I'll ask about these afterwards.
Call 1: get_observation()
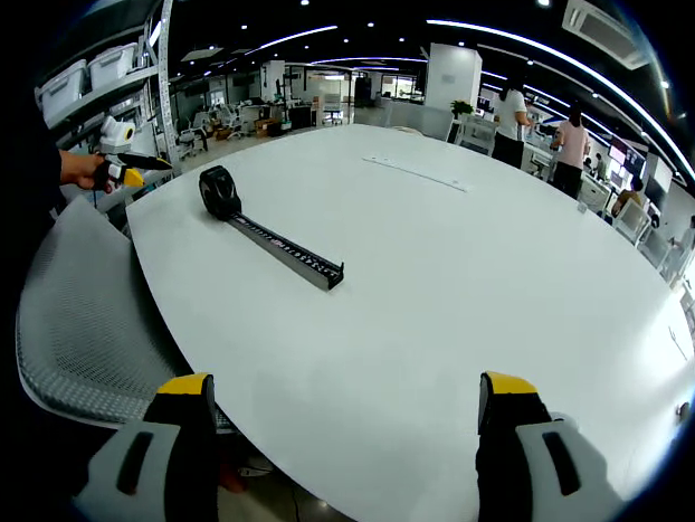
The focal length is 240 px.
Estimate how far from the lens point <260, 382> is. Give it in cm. Around 17.1 cm.
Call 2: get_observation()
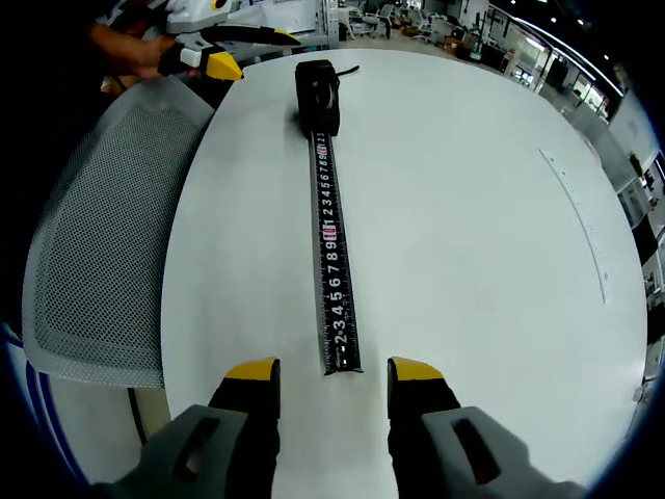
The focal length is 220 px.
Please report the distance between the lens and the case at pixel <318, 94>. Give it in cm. I'd say 18.2 cm.
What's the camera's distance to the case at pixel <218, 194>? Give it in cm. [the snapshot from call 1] Roughly 33.5 cm from the viewpoint.
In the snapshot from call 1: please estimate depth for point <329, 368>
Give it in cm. I'd say 18.7 cm.
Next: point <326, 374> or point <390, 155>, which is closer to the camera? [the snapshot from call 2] Point <326, 374> is nearer the lens.
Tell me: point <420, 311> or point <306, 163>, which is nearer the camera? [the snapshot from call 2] It's point <420, 311>.
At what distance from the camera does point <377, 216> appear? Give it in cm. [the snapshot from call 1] Somewhere near 37.3 cm.
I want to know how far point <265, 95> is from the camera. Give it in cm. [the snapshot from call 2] That's 29.1 cm.
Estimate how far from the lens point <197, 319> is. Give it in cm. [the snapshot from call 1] The camera is 21.3 cm from point <197, 319>.
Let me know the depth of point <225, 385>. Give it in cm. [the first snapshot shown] Approximately 16.5 cm.
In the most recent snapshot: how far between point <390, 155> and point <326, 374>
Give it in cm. I get 21.7 cm.
